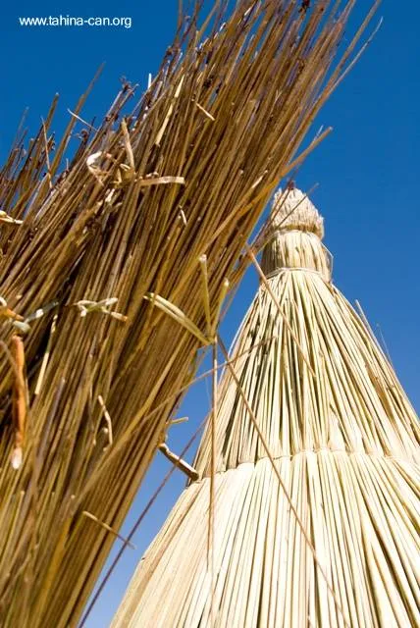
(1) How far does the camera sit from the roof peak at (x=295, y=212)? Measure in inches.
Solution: 162.1 inches
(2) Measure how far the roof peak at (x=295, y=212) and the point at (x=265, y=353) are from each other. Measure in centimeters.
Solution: 73.2 centimeters
